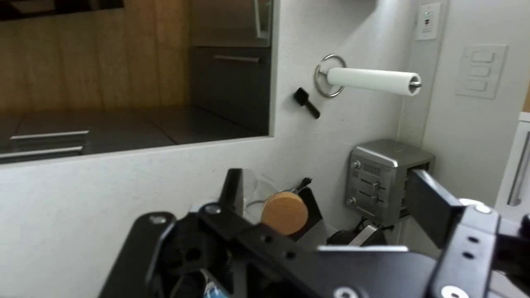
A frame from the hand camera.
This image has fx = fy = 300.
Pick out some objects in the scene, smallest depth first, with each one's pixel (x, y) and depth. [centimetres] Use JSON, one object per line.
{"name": "round cork lid", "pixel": [285, 212], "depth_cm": 71.5}
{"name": "white paper towel roll", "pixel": [391, 82], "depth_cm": 75.6}
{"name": "white light switch", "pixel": [479, 73], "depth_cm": 94.8}
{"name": "silver toaster", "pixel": [379, 170], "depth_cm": 101.5}
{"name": "white wall outlet", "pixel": [428, 18], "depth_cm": 104.7}
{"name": "white light switch", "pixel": [427, 25], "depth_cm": 105.4}

